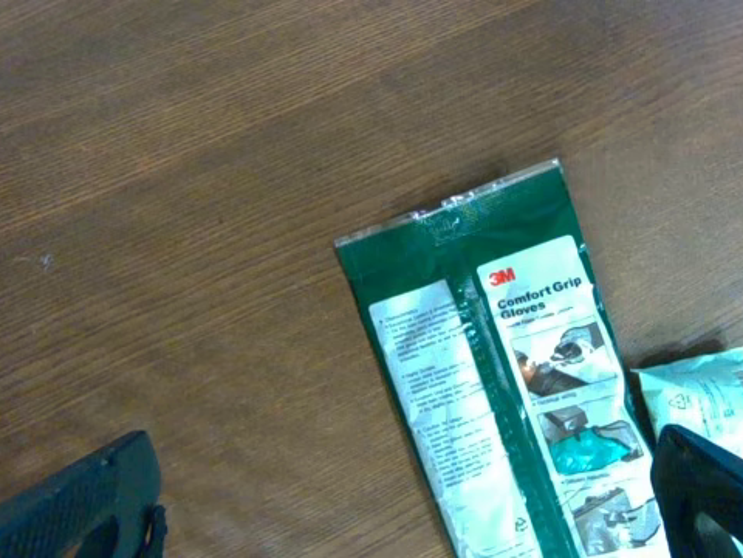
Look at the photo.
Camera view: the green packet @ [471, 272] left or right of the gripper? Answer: To bring the tool in line with the green packet @ [471, 272], nudge it right.
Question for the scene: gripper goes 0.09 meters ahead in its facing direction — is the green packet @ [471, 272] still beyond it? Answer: Yep.
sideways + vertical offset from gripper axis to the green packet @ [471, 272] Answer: The alignment correction needed for the green packet @ [471, 272] in the gripper's own frame is 0.038 meters to the right and 0.057 meters down.
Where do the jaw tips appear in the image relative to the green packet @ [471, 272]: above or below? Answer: In the image, the jaw tips are below the green packet @ [471, 272].
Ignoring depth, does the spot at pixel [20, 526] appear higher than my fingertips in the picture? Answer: Nope.
